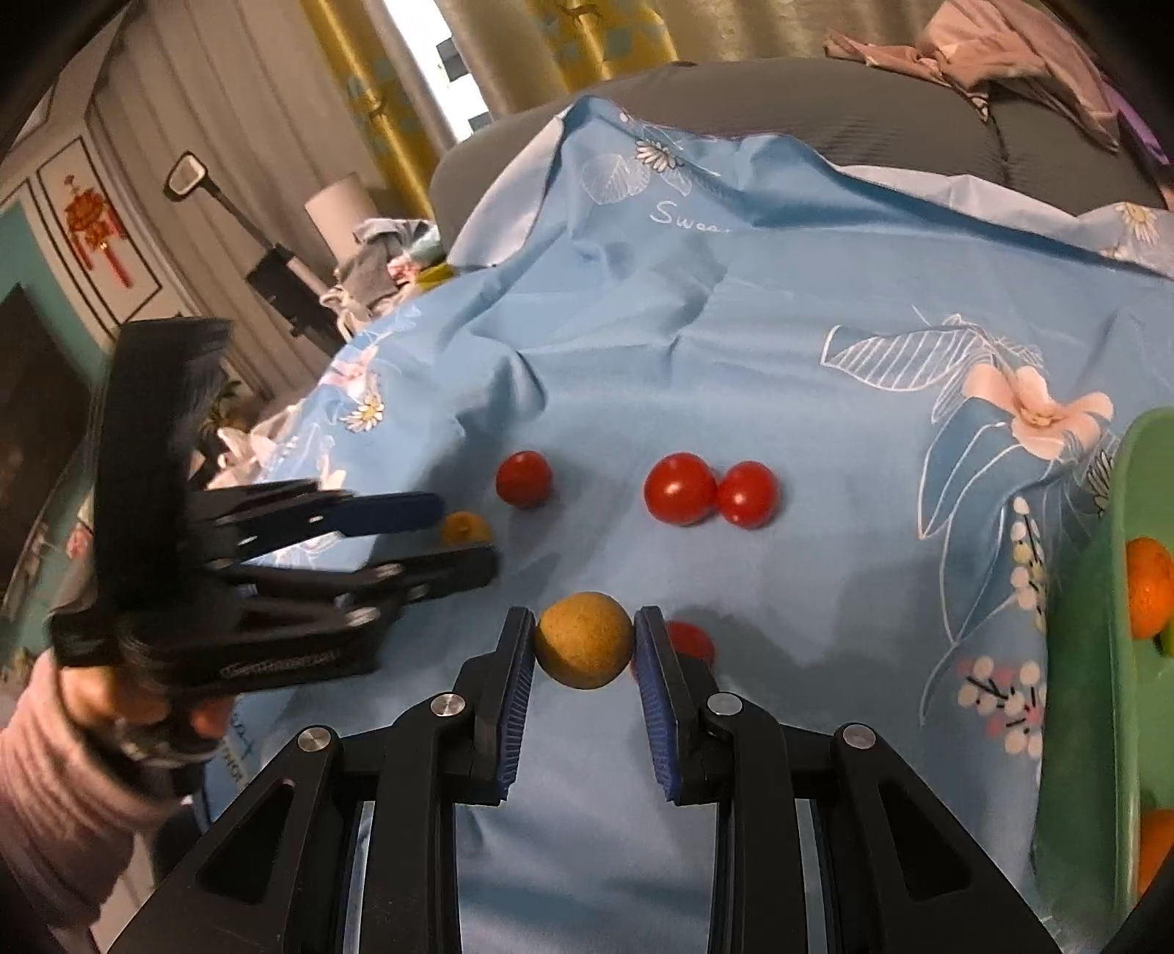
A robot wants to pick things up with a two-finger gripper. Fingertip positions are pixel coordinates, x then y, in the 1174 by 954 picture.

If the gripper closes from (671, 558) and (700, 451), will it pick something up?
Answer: Yes

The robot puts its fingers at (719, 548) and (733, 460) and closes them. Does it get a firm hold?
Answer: Yes

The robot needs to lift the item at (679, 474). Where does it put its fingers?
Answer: [[707, 547], [719, 460]]

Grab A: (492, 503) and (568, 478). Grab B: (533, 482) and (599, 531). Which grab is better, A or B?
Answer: A

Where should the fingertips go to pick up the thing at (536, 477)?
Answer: [[484, 501], [577, 468]]

